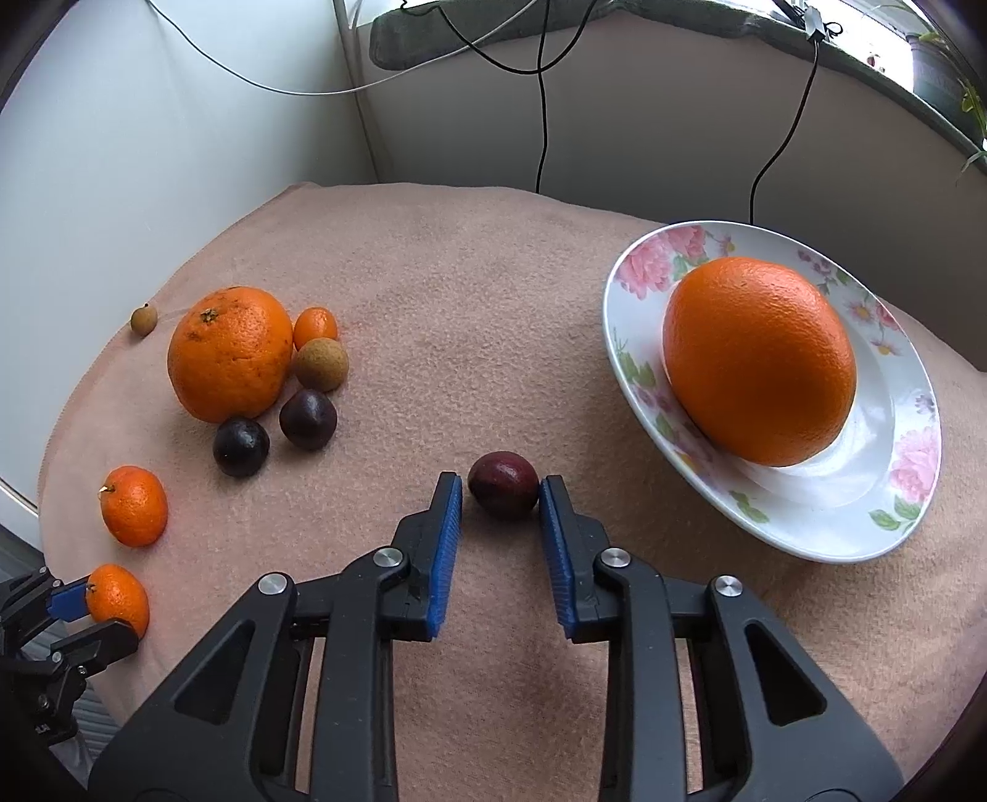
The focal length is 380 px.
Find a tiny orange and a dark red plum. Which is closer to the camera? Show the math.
Tiny orange: pixel (315, 327), depth ≈ 17.3 cm
Dark red plum: pixel (503, 485), depth ≈ 11.3 cm
Compare the depths: 11.3 < 17.3
Answer: dark red plum
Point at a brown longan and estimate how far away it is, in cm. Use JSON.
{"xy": [319, 364], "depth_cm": 15.6}
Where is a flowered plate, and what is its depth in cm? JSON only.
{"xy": [642, 272], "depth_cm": 15.5}
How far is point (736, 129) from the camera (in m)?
0.239
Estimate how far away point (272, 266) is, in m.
0.251
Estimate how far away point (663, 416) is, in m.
0.111
